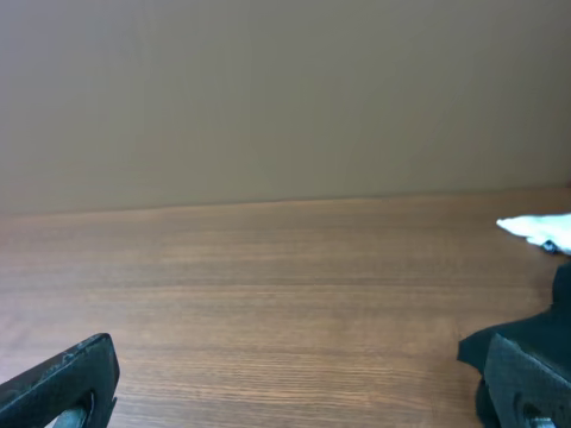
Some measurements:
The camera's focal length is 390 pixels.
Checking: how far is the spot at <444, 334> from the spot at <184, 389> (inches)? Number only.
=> 9.0
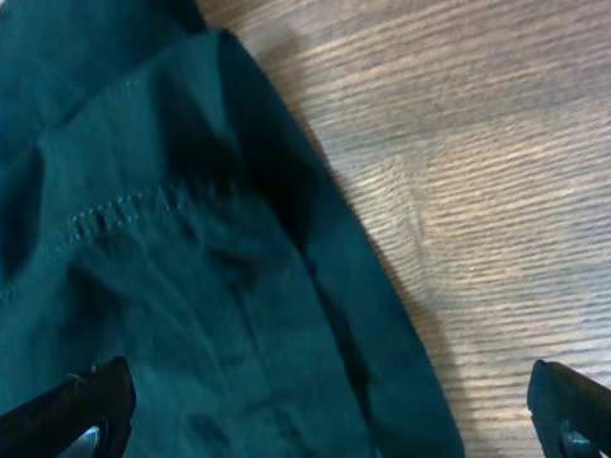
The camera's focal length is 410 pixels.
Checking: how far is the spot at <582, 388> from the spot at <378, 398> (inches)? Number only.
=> 3.5
